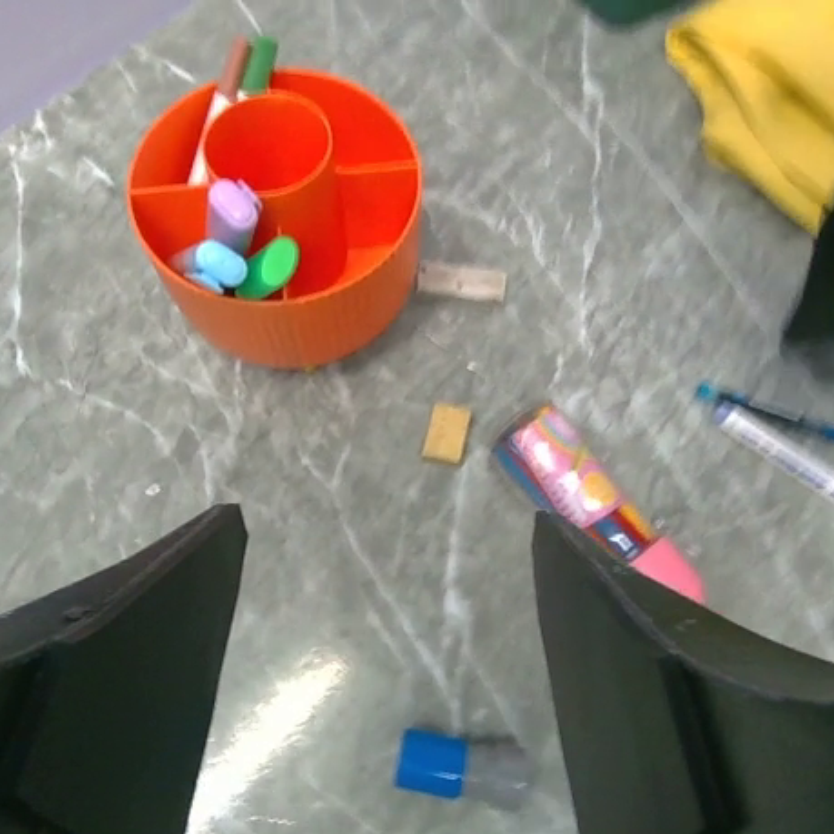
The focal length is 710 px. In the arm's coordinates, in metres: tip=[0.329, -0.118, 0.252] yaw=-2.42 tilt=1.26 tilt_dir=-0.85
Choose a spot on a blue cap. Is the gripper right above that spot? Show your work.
Blue cap: at (431, 762)
Going straight down, the gripper lands at: (403, 645)
Error right in the image: about 0.015 m
Error up in the image: about -0.056 m
Image right, in the arm's axes = (cos(yaw), sin(yaw)) = (cos(-2.42), sin(-2.42)) = (-0.751, -0.661)
Image up, in the arm's axes = (-sin(yaw), cos(yaw)) = (0.661, -0.751)
Move = error right * image right + error up * image up = 0.015 * (-0.751, -0.661) + (-0.056) * (0.661, -0.751) = (-0.048, 0.032) m
New position = tip + move = (0.329, -0.118) + (-0.048, 0.032) = (0.281, -0.086) m
Length of the move = sqrt((-0.048)^2 + 0.032^2) = 0.058 m
Lined up (within 0.02 m)? 0.058 >= 0.02, so no
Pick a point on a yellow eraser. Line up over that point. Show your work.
Yellow eraser: at (447, 427)
Going straight down, the gripper lands at: (403, 645)
Error right in the image: about 0.022 m
Error up in the image: about 0.118 m
Image right, in the arm's axes = (cos(yaw), sin(yaw)) = (cos(-2.42), sin(-2.42)) = (-0.751, -0.661)
Image up, in the arm's axes = (-sin(yaw), cos(yaw)) = (0.661, -0.751)
Move = error right * image right + error up * image up = 0.022 * (-0.751, -0.661) + 0.118 * (0.661, -0.751) = (0.061, -0.103) m
New position = tip + move = (0.329, -0.118) + (0.061, -0.103) = (0.390, -0.221) m
Length of the move = sqrt(0.061^2 + (-0.103)^2) = 0.120 m
Lined up before moving (within 0.02 m)? 0.120 >= 0.02, so no
